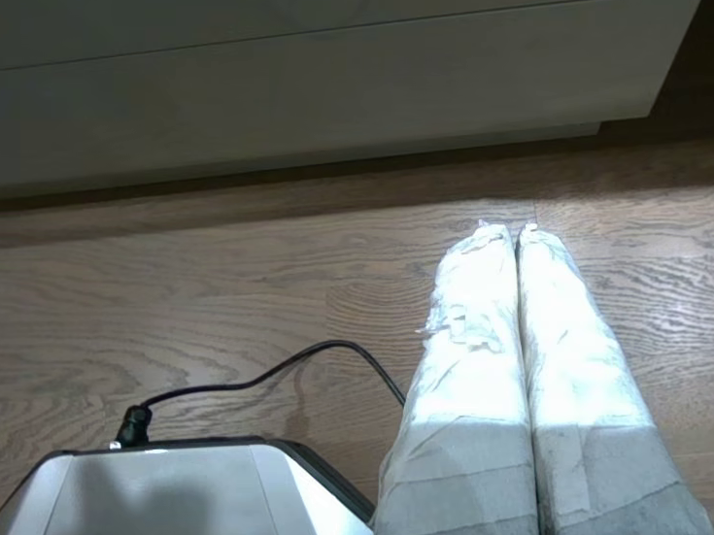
### Find the depth of the surface at (223, 271).
37.5 inches.

### Find the depth of the surface at (489, 62).
25.5 inches.

### Find the depth of the surface at (599, 149).
34.1 inches.

### Find the depth of the surface at (693, 160).
32.6 inches.

### Find the depth of the surface at (663, 351).
30.5 inches.

### Find the depth of the surface at (647, 156).
33.3 inches.

### The surface at (408, 282) is how far from the camera?
34.9 inches.

